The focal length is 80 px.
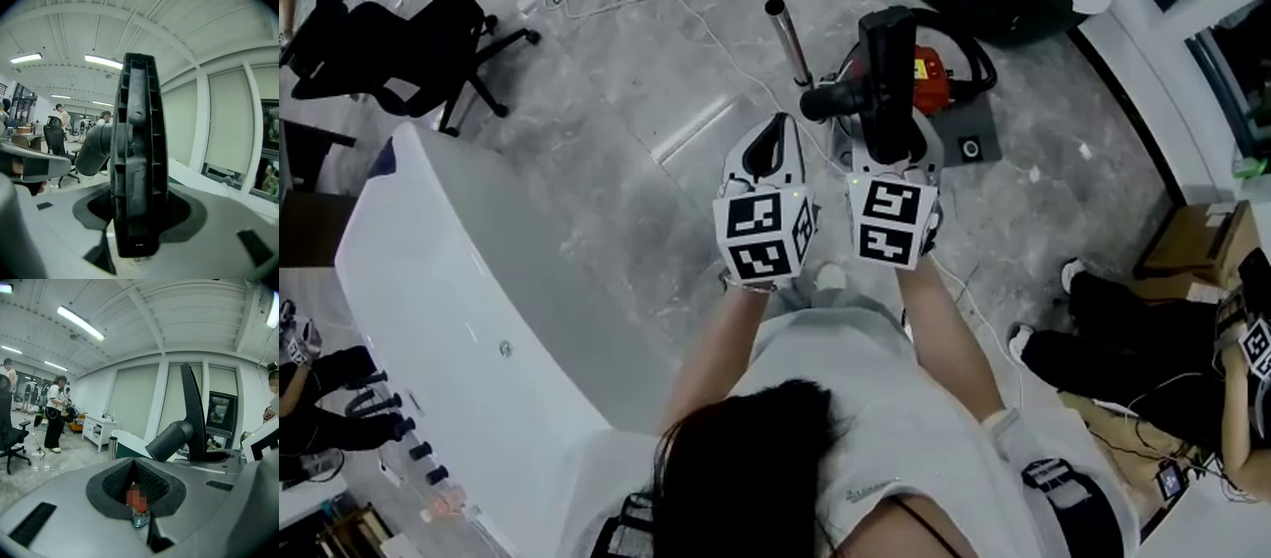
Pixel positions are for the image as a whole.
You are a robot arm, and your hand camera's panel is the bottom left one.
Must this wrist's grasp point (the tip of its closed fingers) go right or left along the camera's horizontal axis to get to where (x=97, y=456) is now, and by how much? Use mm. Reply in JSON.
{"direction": "left", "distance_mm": 903}

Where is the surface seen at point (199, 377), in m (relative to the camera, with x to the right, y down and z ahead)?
(1.352, -0.909, 1.534)

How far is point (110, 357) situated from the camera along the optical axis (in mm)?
2441

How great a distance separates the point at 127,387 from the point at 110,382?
27.67 inches

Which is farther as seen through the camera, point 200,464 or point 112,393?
point 112,393

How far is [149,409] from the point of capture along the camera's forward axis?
2.025 metres

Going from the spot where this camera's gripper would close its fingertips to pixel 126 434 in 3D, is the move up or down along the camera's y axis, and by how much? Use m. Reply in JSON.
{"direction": "down", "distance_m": 0.289}

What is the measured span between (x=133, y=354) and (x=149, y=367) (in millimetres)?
607

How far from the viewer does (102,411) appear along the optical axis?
8.502ft

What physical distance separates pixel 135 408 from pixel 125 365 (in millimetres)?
1540

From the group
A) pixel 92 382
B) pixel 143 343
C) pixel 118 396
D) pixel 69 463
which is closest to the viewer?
pixel 69 463

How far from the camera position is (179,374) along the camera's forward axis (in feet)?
5.727

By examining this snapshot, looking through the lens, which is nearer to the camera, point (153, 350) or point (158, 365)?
point (153, 350)

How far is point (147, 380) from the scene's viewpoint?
83.87 inches

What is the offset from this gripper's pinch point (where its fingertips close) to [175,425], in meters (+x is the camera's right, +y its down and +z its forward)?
(0.054, -0.041, 0.006)

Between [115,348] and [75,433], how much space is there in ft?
10.159

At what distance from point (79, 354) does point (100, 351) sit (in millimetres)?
983

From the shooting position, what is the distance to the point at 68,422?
2.608 meters

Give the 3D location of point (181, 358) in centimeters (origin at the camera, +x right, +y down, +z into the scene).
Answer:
(102.3, -141.7, 162.0)

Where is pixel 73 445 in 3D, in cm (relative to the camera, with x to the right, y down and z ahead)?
(-160.3, 68.1, 162.6)

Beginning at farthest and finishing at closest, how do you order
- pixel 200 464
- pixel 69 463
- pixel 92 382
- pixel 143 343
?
pixel 92 382
pixel 143 343
pixel 69 463
pixel 200 464

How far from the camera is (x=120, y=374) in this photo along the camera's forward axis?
2.633 meters

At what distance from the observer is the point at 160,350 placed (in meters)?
1.616

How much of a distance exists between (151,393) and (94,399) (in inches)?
88.33

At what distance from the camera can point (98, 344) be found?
178.6cm

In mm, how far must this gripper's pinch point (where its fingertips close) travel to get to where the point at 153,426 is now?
1700

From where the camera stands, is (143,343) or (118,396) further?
(118,396)
